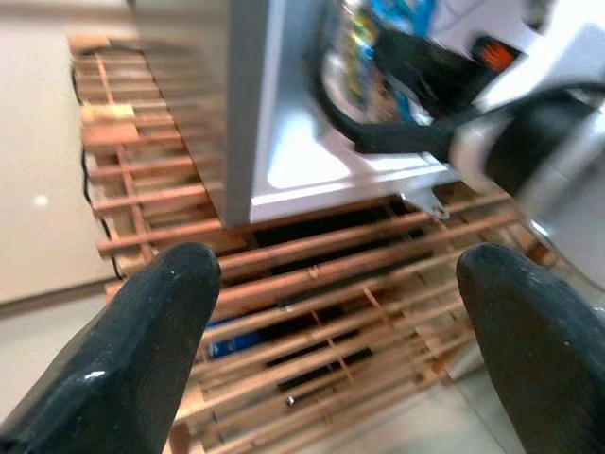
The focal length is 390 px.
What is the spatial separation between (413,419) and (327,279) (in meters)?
0.695

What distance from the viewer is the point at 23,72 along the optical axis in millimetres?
529

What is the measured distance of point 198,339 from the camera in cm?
9.1

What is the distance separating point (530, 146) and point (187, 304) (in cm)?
15.0

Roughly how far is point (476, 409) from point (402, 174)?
2.476 feet

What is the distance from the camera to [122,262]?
0.940 feet

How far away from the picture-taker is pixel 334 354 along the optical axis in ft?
1.473

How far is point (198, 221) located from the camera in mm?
311

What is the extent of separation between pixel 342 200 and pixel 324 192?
0.086 ft

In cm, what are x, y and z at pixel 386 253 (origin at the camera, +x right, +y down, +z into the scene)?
(6.6, 2.0, 32.0)

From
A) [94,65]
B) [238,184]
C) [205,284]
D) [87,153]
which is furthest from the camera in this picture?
[94,65]

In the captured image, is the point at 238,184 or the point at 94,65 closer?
the point at 238,184

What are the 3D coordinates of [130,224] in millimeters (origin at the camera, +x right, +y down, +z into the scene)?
(-147, -4, 318)

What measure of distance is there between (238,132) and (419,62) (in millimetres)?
120

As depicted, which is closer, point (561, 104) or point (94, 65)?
point (561, 104)

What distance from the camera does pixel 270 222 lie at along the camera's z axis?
0.336 metres

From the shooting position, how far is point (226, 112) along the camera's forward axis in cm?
24.2

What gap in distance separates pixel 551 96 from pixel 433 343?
698 mm

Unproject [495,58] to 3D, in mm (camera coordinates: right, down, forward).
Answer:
(90, -82, 180)

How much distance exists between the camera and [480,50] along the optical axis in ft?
0.596

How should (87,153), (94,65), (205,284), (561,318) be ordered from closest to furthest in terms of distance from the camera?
(561,318), (205,284), (87,153), (94,65)

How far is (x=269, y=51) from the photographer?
0.732 ft

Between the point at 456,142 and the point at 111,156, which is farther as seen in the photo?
the point at 111,156
